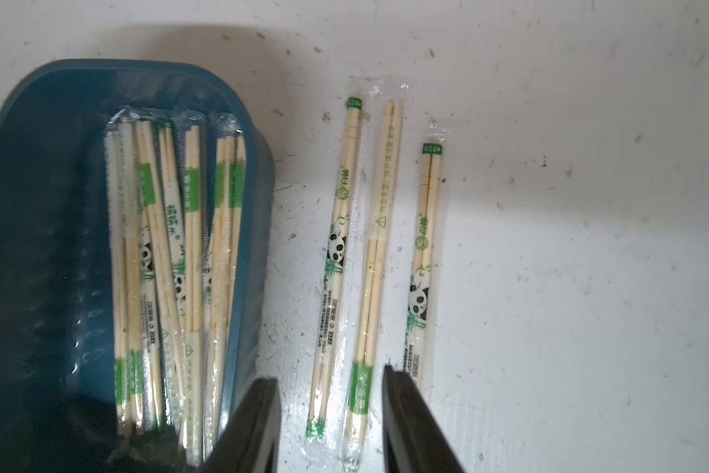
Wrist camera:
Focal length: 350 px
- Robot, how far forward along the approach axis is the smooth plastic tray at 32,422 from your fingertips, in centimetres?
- It's 8.3 cm.
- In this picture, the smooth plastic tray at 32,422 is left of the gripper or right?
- From what I can see, left.
